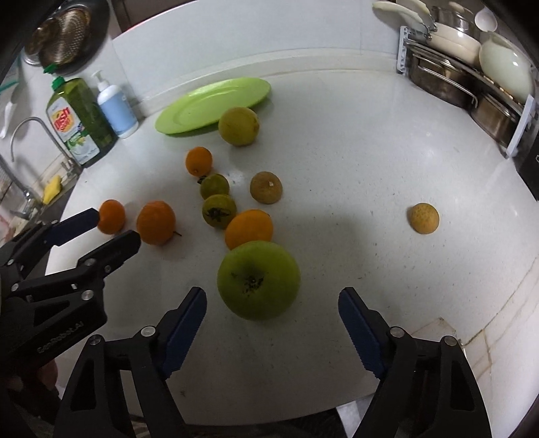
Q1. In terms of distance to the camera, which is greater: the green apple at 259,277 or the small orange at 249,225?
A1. the small orange

